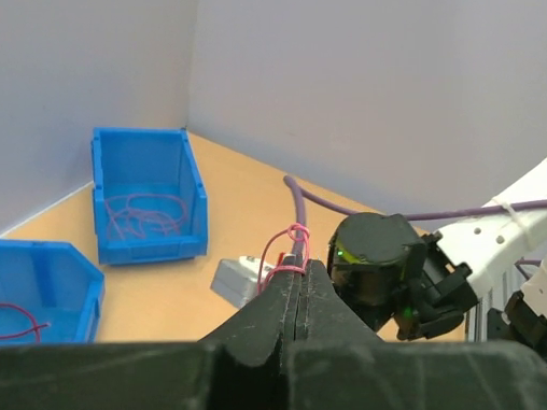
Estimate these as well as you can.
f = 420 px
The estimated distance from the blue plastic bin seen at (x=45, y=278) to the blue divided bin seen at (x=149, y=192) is 29 centimeters.
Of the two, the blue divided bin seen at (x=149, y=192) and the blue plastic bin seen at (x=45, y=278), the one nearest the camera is the blue plastic bin.
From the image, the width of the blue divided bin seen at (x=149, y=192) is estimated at 15 centimeters.
